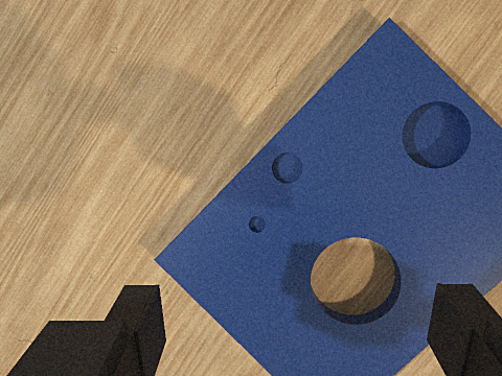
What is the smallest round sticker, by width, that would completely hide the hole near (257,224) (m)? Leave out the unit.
0.008
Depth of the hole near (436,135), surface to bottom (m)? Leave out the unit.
0.010
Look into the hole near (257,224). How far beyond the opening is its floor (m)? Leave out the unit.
0.003
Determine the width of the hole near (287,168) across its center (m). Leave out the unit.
0.015
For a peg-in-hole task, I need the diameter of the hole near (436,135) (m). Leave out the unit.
0.031
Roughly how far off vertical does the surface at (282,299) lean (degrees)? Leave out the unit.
90
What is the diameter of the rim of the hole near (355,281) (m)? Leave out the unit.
0.043
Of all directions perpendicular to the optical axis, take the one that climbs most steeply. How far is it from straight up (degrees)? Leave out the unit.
82
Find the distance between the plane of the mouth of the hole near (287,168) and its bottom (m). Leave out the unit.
0.004
